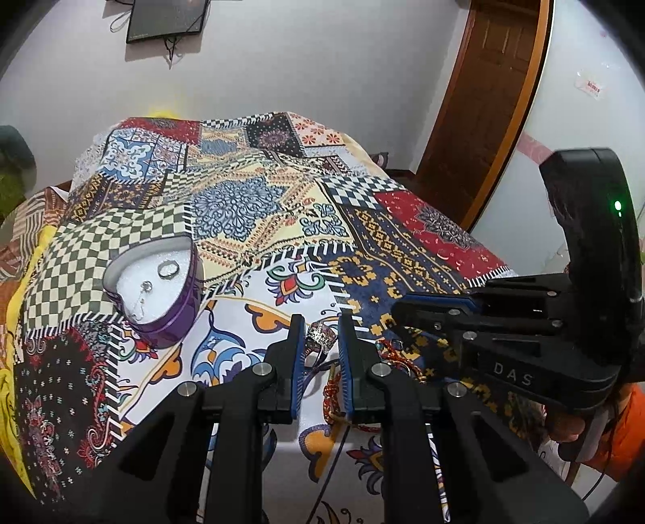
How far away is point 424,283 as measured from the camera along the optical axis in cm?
20.8

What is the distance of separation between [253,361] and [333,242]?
13.6 centimetres

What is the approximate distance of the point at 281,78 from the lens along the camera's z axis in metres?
1.125

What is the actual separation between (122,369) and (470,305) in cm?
25.6

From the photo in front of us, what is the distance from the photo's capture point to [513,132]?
2.544 feet

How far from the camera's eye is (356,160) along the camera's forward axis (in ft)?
2.037

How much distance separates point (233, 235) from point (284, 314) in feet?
0.421

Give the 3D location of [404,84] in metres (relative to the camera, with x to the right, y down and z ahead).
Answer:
(0.616, -1.323, 1.455)

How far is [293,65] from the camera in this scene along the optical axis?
3.561ft

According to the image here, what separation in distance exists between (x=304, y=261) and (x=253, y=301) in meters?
0.057

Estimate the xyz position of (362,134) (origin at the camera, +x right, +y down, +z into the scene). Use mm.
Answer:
(292, -932, 1666)

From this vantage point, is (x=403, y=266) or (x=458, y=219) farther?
(x=458, y=219)

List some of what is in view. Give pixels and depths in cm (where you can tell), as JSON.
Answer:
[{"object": "thin chain", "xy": [141, 300]}, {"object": "chunky silver ring", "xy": [321, 337]}, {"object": "patchwork cloth", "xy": [250, 194], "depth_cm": 29.4}]

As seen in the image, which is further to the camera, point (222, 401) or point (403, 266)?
point (403, 266)

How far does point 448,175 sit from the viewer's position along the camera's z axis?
171.2 cm

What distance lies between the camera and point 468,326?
108mm

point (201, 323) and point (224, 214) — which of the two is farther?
point (224, 214)

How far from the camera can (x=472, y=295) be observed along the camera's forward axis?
0.142m
